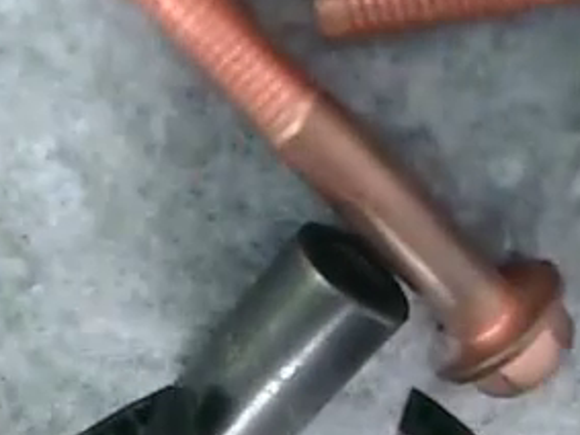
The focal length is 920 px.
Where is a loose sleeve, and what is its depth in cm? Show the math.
Pixel: (296, 349)
Edges: (234, 309), (329, 400)
Span in pixels = √((329 − 234)² + (400 − 309)²) = 132 px
Real span ≈ 1.6 cm
Distance from the camera = focal length × real span / span in pixels = 920 × 1.6 / 132 = 11.2 cm
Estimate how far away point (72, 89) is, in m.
0.117
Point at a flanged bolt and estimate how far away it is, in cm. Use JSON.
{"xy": [300, 124], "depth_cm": 10.9}
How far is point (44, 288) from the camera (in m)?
0.129
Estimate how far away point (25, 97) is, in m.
0.117
